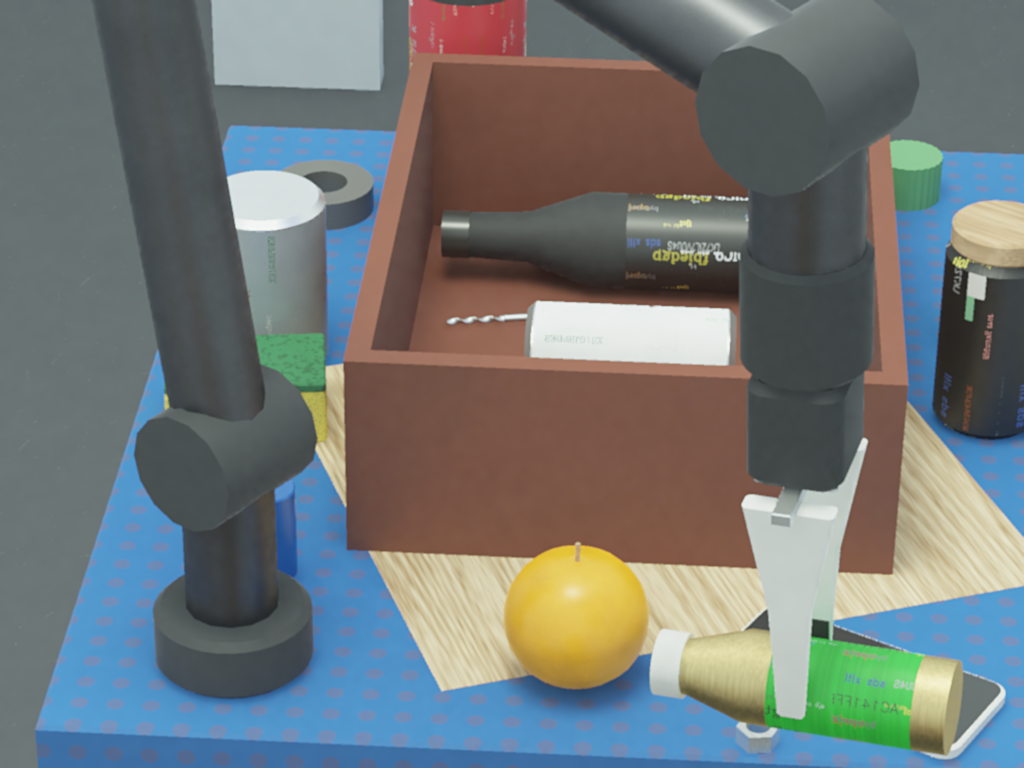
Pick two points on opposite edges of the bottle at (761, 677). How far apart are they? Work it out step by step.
Physical span ≈ 13.8 cm
Endpoints: (652, 660), (959, 709)
Span in pixels = √((959 - 652)² + (709 - 660)²) = 311 px
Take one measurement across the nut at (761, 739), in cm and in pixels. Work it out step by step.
Physical span ≈ 2.1 cm
Endpoints: (736, 736), (777, 742)
Span in pixels = √((777 - 736)² + (742 - 736)²) = 41 px
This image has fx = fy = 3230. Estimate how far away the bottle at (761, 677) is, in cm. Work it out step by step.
Depth = focal length × physical span / span in pixels = 3230 × 13.8 / 311 = 143.3 cm
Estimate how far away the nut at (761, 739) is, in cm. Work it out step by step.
Depth = focal length × physical span / span in pixels = 3230 × 2.1 / 41 = 165.4 cm
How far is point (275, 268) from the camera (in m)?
1.897
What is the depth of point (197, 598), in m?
1.654
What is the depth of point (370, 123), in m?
4.451
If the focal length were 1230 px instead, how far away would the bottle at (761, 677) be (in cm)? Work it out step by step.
Depth = focal length × physical span / span in pixels = 1230 × 13.8 / 311 = 54.6 cm
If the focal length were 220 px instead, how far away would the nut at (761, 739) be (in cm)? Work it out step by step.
Depth = focal length × physical span / span in pixels = 220 × 2.1 / 41 = 11.3 cm
